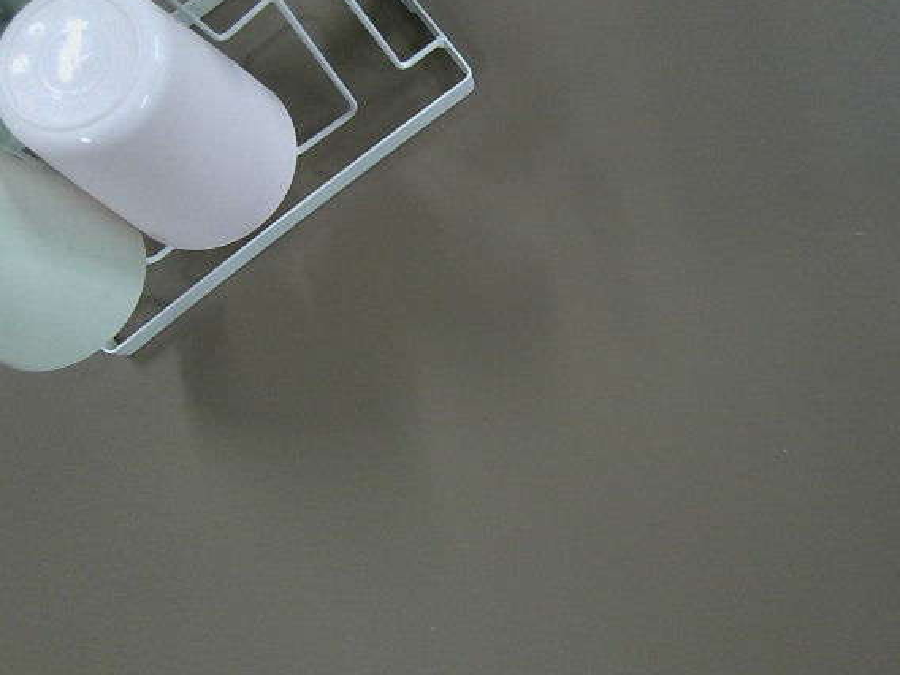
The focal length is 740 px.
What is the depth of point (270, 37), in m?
0.391
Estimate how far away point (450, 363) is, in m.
0.359
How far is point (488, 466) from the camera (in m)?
0.350
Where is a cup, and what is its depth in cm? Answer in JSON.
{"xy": [129, 103], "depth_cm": 21.4}
